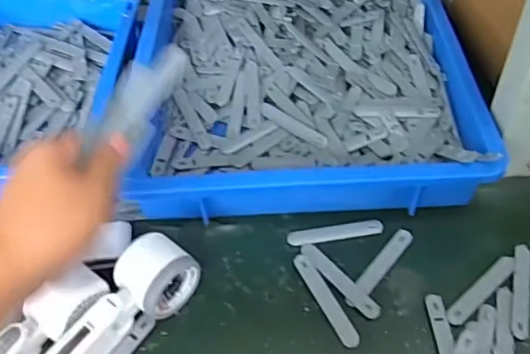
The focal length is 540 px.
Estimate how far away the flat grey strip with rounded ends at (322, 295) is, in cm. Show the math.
Edges: (298, 255), (355, 347)
Physical size ~ 10.0 cm
Size in the image = sqrt((355 - 298)**2 + (347 - 255)**2) = 108 px
Distance = focal length * physical size / size in the image = 540 * 10.0 / 108 = 50.0 cm
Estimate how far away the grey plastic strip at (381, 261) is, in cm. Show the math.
Edges: (408, 231), (361, 290)
Physical size ~ 7.2 cm
Size in the image = sqrt((408 - 361)**2 + (290 - 231)**2) = 75 px
Distance = focal length * physical size / size in the image = 540 * 7.2 / 75 = 51.8 cm
